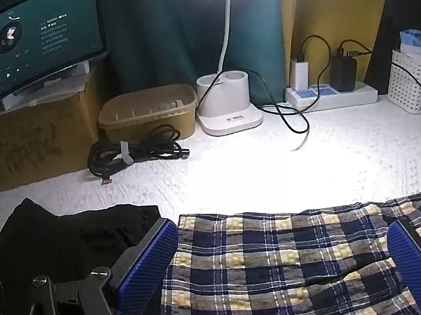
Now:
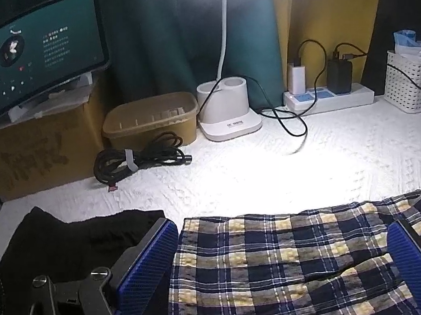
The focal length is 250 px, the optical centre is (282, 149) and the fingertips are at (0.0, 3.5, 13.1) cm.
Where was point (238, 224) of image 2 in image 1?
[236, 223]
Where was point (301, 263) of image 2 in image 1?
[301, 265]
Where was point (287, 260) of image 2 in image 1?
[287, 262]
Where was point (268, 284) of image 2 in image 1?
[266, 287]
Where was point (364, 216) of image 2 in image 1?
[368, 217]
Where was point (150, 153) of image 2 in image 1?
[146, 145]
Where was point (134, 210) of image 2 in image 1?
[127, 205]
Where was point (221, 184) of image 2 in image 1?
[219, 180]
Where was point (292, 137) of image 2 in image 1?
[294, 134]
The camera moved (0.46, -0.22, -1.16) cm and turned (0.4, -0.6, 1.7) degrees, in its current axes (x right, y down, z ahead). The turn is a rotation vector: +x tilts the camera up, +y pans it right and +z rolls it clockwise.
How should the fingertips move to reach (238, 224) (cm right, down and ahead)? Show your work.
In image 1: (236, 223)
Lens distortion: small
Corrected for the turn = (236, 223) rotated by (-0.4, 0.6, -1.7) degrees = (241, 226)
Disparity in x = 241 − 238 = 3 px, too small to triangulate
Depth ≈ 23.7 cm
Right of the camera ≈ -4.4 cm
Down from the camera ≈ 7.5 cm
Offset = (right, down, depth) − fingertips = (-4.4, 7.5, 23.7) − (0.0, 3.5, 13.1) = (-4.4, 4.0, 10.6) cm
Between the fingers? no
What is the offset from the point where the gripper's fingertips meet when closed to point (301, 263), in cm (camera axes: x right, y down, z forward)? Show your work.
In image 1: (301, 265)
Lens distortion: too large to triangulate
Depth ≈ 20.2 cm
Right of the camera ≈ 1.6 cm
Down from the camera ≈ 10.0 cm
Offset = (right, down, depth) − fingertips = (1.6, 10.0, 20.2) − (0.0, 3.5, 13.1) = (1.6, 6.5, 7.1) cm
Between the fingers? no
